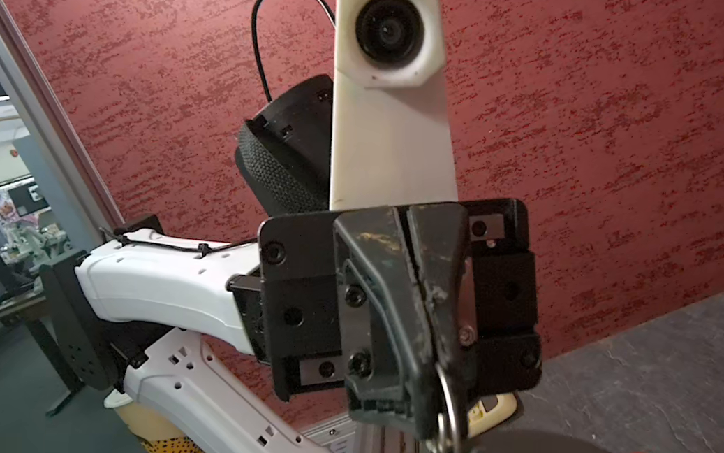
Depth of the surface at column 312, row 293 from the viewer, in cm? 17.1 cm
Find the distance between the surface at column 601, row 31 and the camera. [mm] 590 mm
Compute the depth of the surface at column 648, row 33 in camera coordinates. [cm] 58.3 cm
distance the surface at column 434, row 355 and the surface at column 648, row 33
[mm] 676 mm
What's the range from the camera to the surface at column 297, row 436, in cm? 45.3 cm
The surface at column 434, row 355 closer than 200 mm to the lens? yes
